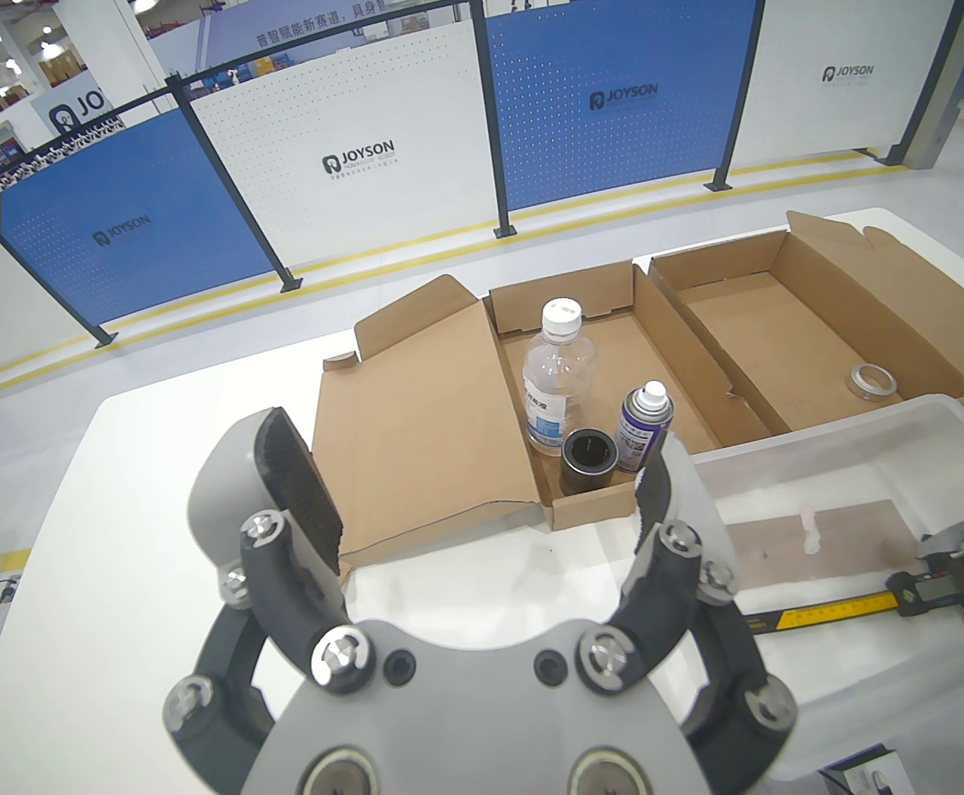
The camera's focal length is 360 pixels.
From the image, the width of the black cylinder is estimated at 4.8 cm.
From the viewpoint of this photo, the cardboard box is 32.7 cm away.
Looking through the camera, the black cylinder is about 34.4 cm away.
